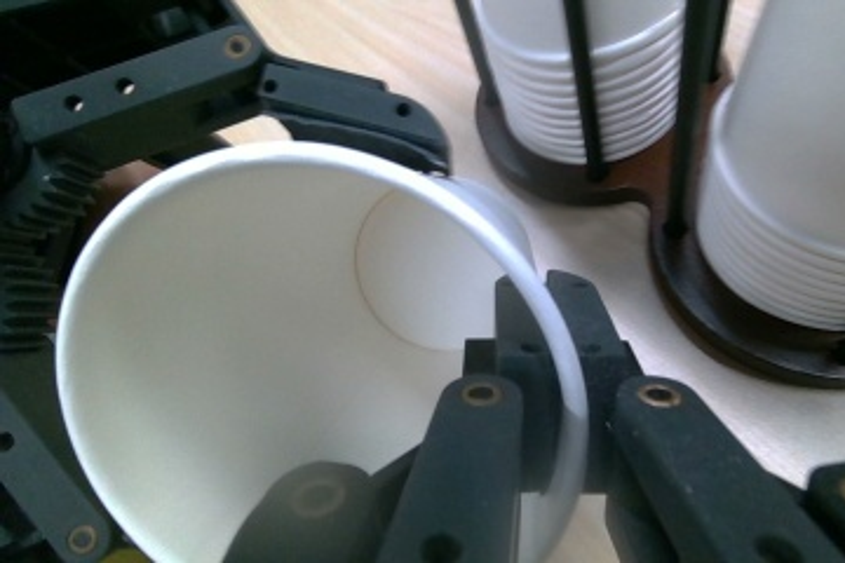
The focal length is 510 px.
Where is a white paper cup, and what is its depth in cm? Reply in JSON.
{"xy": [280, 289], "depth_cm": 12.1}
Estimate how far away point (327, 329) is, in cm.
14.4
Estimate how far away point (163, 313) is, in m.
0.09
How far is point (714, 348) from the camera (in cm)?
16.6
